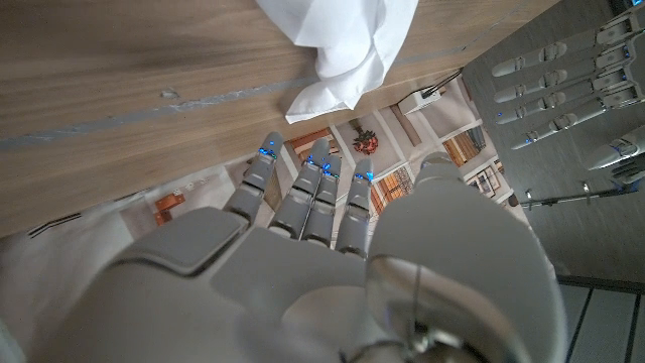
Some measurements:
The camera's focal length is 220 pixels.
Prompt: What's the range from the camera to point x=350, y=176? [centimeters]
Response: 60.9 cm.

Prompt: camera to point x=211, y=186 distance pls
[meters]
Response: 0.465 m.

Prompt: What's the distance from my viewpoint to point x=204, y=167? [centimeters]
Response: 45.1 cm.

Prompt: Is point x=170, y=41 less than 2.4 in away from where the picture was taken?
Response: No.

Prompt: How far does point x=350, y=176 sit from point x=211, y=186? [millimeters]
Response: 343 mm.

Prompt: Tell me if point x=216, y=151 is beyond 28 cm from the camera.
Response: Yes.

